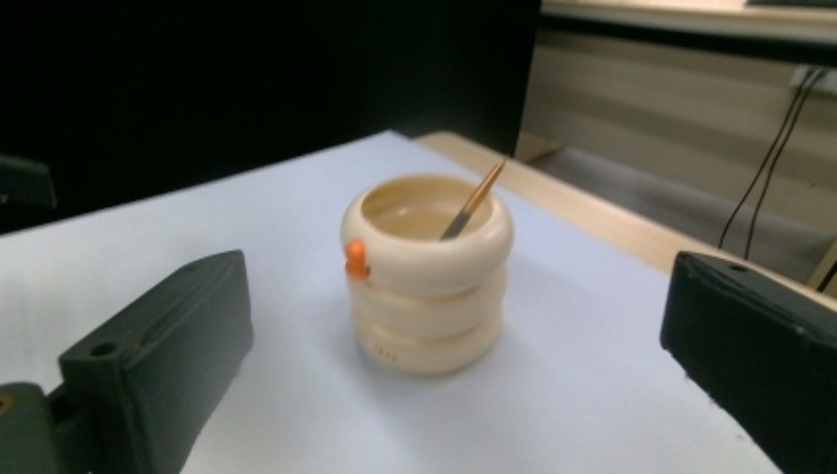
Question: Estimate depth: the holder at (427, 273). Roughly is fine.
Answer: About 22 centimetres

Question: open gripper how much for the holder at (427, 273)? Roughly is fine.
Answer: About 9 centimetres

